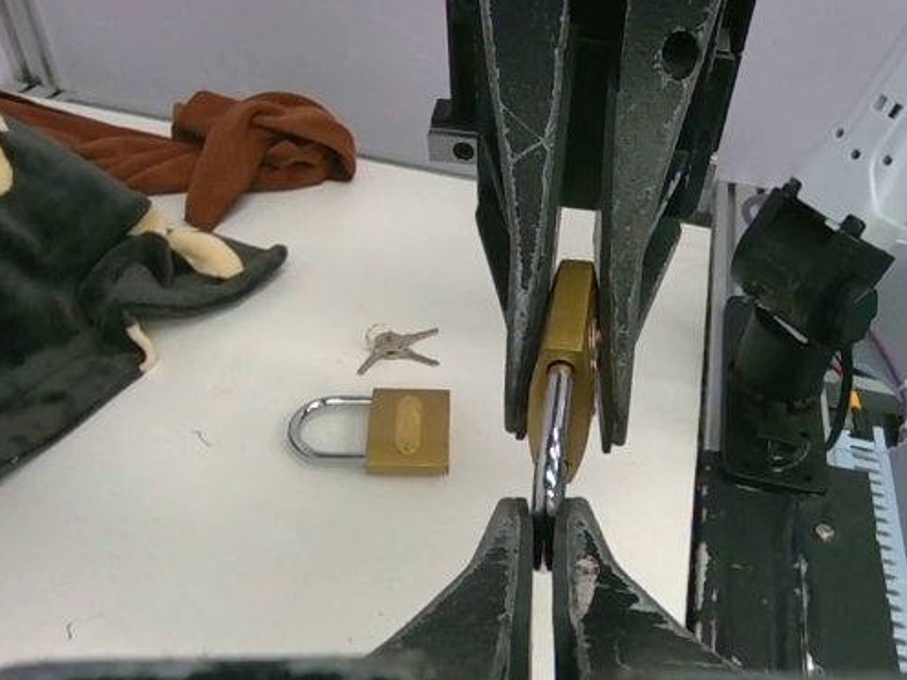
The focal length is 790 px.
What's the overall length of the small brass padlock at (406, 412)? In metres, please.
0.100 m
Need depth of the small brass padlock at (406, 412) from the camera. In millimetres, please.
499 mm
